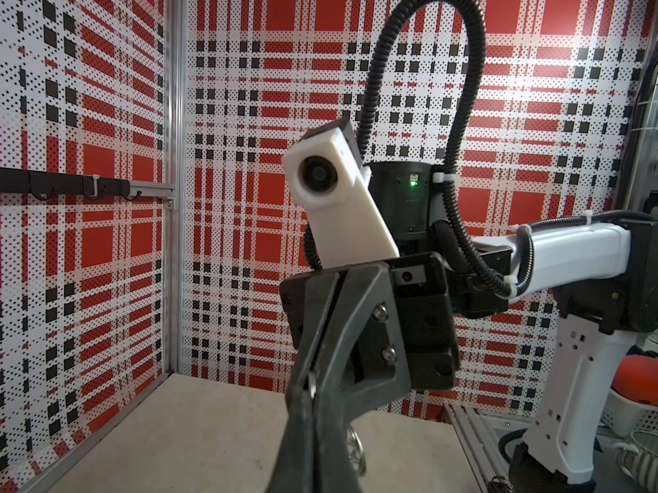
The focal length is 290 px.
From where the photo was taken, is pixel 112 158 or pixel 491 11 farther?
pixel 491 11

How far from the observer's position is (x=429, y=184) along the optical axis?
0.772 feet

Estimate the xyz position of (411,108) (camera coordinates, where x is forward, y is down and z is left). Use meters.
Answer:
(0.663, -0.292, -0.183)

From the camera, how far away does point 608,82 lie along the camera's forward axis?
0.629 meters

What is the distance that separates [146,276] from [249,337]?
297 millimetres

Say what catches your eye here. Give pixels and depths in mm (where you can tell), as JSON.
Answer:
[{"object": "black hook rail", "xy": [28, 183], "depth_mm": 368}, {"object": "black ribbed cable", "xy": [471, 81]}, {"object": "small silvery ring", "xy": [356, 451]}, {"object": "beige table", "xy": [184, 437], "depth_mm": 551}, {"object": "plaid wall", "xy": [28, 304], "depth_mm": 428}]

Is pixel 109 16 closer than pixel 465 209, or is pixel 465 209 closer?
pixel 109 16

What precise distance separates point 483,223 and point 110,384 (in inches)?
35.47

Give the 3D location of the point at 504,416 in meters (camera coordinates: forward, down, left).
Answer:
(0.730, 0.387, -0.426)

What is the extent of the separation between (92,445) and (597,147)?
116.6 centimetres

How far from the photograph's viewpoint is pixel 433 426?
67.3 cm

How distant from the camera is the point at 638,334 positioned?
1.181 ft

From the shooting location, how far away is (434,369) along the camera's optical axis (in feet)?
0.517

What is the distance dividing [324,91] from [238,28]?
9.77 inches

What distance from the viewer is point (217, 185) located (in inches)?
28.50

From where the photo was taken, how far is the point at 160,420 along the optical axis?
58.3 centimetres

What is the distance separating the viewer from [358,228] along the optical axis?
0.174 m

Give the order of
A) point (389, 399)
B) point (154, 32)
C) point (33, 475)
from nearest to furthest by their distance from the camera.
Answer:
point (389, 399) → point (33, 475) → point (154, 32)
